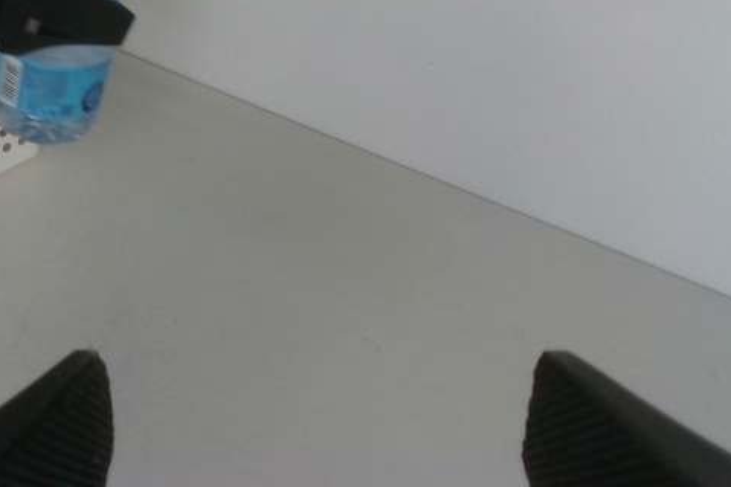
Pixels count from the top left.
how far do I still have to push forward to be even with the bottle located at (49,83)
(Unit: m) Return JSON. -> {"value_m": 0.255}
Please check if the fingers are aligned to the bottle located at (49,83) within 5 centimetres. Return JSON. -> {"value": false}
